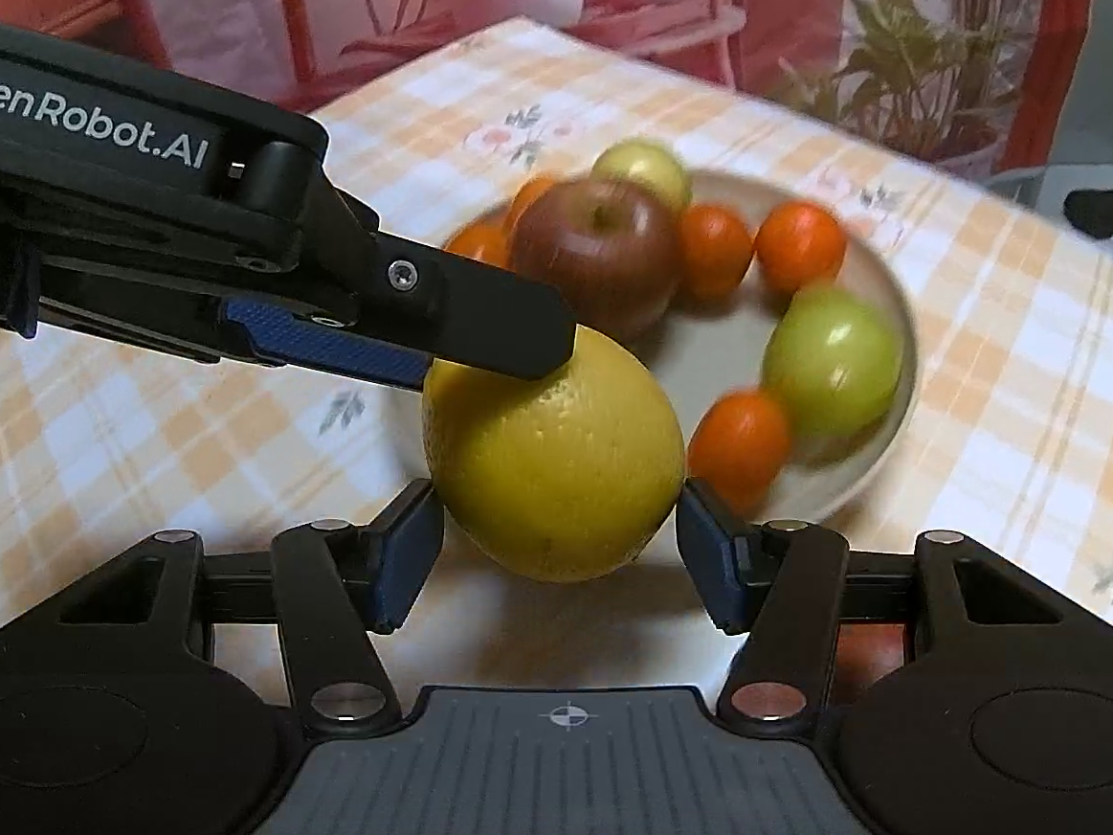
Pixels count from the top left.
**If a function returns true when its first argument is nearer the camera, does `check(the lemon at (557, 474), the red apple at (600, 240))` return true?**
yes

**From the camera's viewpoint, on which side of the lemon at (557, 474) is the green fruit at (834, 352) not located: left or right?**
left

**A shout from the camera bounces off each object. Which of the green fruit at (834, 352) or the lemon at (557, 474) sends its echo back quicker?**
the lemon

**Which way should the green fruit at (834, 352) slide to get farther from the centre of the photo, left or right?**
right

